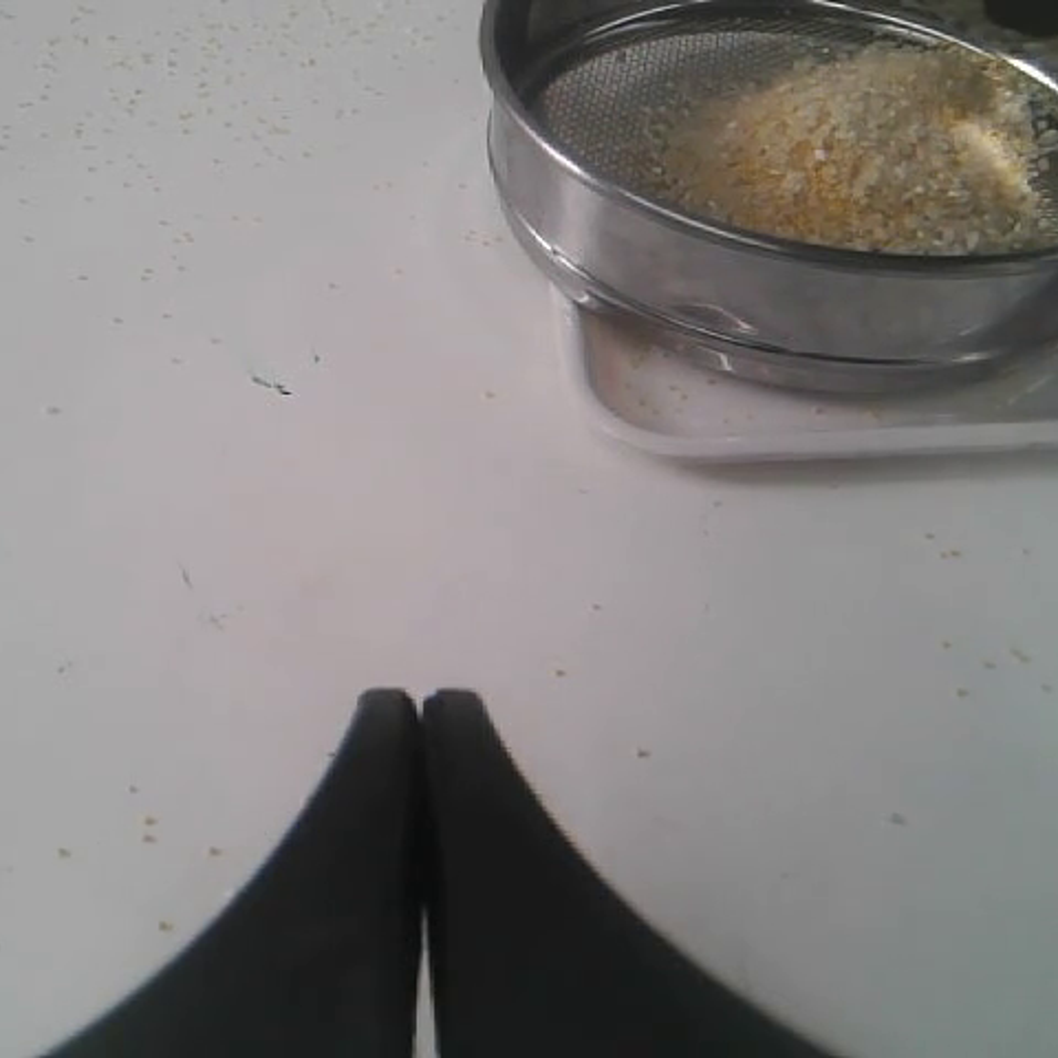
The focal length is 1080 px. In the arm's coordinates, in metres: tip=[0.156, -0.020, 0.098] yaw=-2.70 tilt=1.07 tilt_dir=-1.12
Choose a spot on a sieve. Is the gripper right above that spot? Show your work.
Sieve: at (598, 82)
Going straight down, the gripper lands at: (419, 1037)
Error right in the image ~ 0.067 m
Error up in the image ~ 0.303 m
Image right, in the arm's axes = (cos(yaw), sin(yaw)) = (cos(-2.70), sin(-2.70)) = (-0.904, -0.427)
Image up, in the arm's axes = (-sin(yaw), cos(yaw)) = (0.427, -0.904)
Move = error right * image right + error up * image up = 0.067 * (-0.904, -0.427) + 0.303 * (0.427, -0.904) = (0.069, -0.303) m
Goal = tip + move = (0.156, -0.020) + (0.069, -0.303) = (0.225, -0.323) m
Distance to move = sqrt(0.069**2 + (-0.303)**2) = 0.311 m
Lined up (within 0.02 m)? 0.311 >= 0.02, so no
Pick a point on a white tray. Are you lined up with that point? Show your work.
White tray: at (649, 397)
Going straight down, the gripper lands at: (419, 1037)
Error right in the image ~ 0.067 m
Error up in the image ~ 0.165 m
Image right, in the arm's axes = (cos(yaw), sin(yaw)) = (cos(-2.70), sin(-2.70)) = (-0.904, -0.427)
Image up, in the arm's axes = (-sin(yaw), cos(yaw)) = (0.427, -0.904)
Move = error right * image right + error up * image up = 0.067 * (-0.904, -0.427) + 0.165 * (0.427, -0.904) = (0.010, -0.178) m
Goal = tip + move = (0.156, -0.020) + (0.010, -0.178) = (0.166, -0.198) m
Distance to move = sqrt(0.010**2 + (-0.178)**2) = 0.178 m
Lined up (within 0.02 m)? 0.178 >= 0.02, so no
